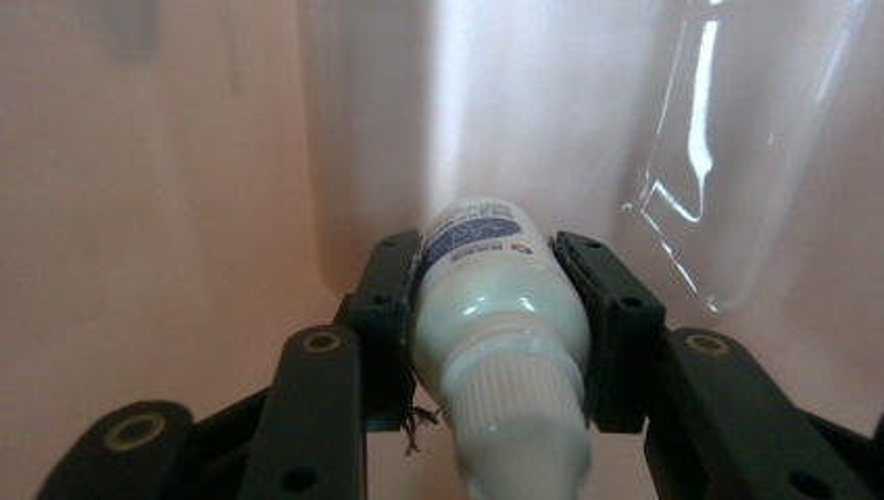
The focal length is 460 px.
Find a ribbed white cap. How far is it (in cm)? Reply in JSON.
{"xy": [513, 392], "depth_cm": 6.0}
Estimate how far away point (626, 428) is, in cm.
8.0
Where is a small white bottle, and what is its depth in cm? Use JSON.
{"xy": [499, 340], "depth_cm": 6.7}
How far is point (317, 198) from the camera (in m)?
0.141
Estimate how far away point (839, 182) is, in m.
0.125
